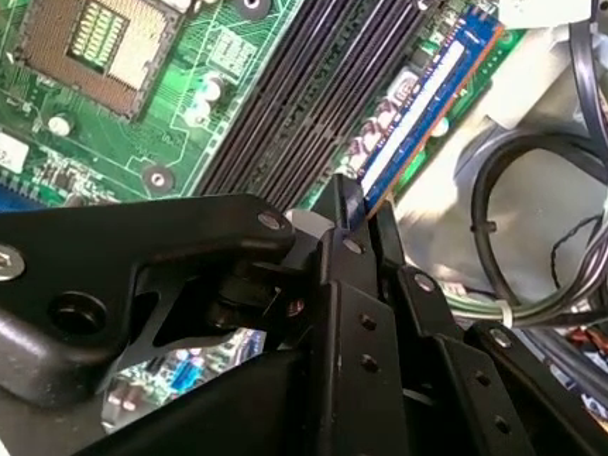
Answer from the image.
viewer distance to the point at x=414, y=420:
3 inches.
nearer item, the point at x=388, y=388 vs the ram near x=423, y=102:
The point at x=388, y=388.
estimated depth of the point at x=117, y=171:
8 inches.
the point at x=304, y=374/the point at x=64, y=127 farther from lens:
The point at x=64, y=127.
